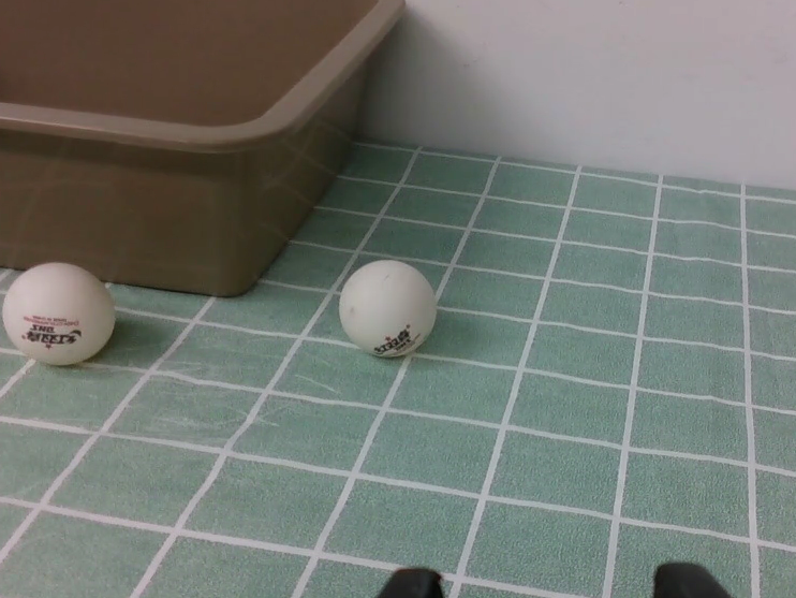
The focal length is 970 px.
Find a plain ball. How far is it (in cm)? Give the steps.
Location: (57, 302)
Endpoints: (57, 263), (57, 364)
Apparent span = 364 - 263 = 101 px
True span ≈ 3.9 cm
Depth = focal length · true span / apparent span = 970 · 3.9 / 101 = 37.5 cm
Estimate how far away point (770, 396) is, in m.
0.409
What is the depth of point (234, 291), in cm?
43.8
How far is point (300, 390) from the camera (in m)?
0.392
